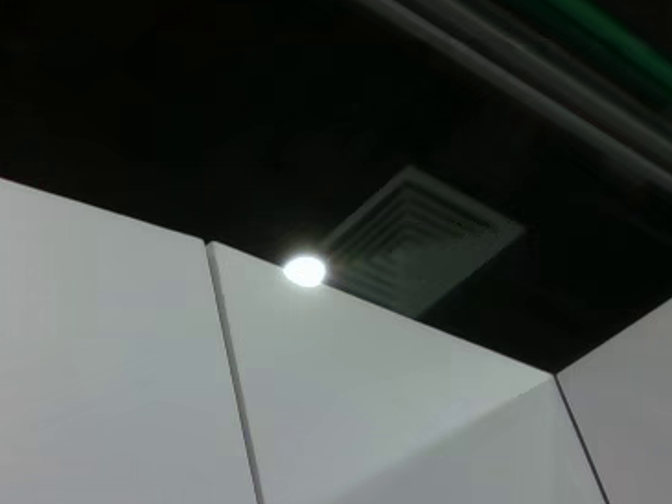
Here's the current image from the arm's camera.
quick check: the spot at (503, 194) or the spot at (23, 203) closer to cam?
The spot at (23, 203).

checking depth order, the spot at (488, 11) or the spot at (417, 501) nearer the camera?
The spot at (417, 501).

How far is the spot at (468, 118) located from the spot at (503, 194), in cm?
Roughly 28 cm.

